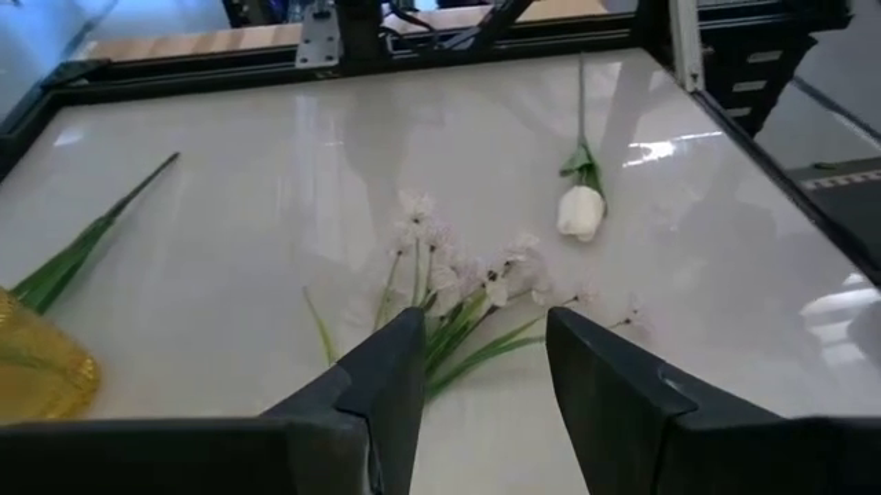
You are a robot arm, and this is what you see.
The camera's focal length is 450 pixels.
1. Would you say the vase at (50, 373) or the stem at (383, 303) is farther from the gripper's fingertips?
The vase.
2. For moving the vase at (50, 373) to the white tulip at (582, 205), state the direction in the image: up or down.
Up.
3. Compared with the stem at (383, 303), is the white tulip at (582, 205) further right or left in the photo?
Right.
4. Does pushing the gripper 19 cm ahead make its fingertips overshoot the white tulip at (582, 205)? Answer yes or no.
No.
